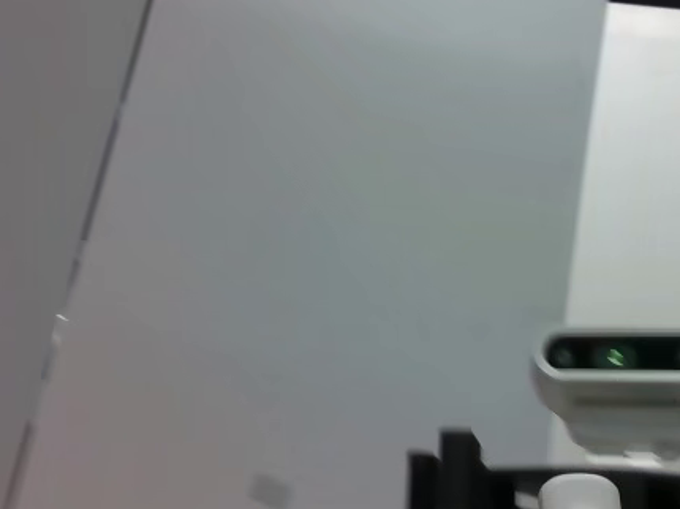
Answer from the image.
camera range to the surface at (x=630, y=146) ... 262.8 centimeters.
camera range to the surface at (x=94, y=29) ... 76.7 centimeters.
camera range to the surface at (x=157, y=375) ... 77.7 centimeters.
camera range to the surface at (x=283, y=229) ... 79.6 centimeters.
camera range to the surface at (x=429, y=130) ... 80.7 centimeters.
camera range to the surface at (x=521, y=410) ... 74.6 centimeters.
